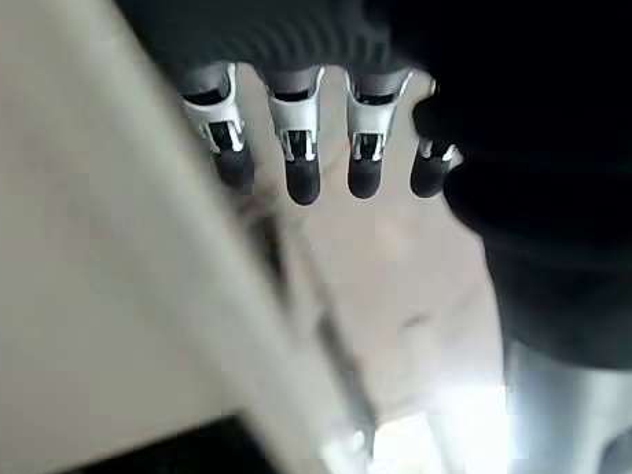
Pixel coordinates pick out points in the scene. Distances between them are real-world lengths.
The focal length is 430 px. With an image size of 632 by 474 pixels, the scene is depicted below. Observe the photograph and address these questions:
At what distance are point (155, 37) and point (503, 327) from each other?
0.07 m

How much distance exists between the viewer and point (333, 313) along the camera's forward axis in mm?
897

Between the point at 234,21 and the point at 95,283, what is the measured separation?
249mm

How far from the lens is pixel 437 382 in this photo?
39.43 inches

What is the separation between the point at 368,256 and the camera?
2.814ft

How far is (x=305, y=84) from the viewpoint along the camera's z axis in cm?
13.7

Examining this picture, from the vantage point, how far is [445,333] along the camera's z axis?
3.114 ft

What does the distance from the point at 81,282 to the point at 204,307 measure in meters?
0.09

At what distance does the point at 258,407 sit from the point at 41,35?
22.1 centimetres

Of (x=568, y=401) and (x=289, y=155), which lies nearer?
(x=568, y=401)

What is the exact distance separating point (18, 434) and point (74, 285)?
0.455ft

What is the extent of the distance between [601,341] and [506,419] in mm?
34

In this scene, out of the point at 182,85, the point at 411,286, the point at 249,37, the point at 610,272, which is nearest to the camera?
the point at 610,272

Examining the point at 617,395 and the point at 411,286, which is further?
the point at 411,286

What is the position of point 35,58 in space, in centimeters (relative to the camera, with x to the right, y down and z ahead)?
(-11.4, -7.2, 19.6)

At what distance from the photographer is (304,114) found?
0.15 metres

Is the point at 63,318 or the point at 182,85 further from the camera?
the point at 63,318

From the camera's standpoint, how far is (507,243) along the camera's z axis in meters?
0.06

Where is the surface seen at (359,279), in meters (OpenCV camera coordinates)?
(0.089, 0.089, 0.873)

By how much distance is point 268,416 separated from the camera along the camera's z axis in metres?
0.28

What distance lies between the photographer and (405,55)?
6.4cm

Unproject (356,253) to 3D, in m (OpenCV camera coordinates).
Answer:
(0.081, 0.034, 0.853)

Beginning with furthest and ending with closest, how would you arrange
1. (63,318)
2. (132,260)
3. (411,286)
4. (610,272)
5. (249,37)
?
(411,286)
(63,318)
(132,260)
(249,37)
(610,272)
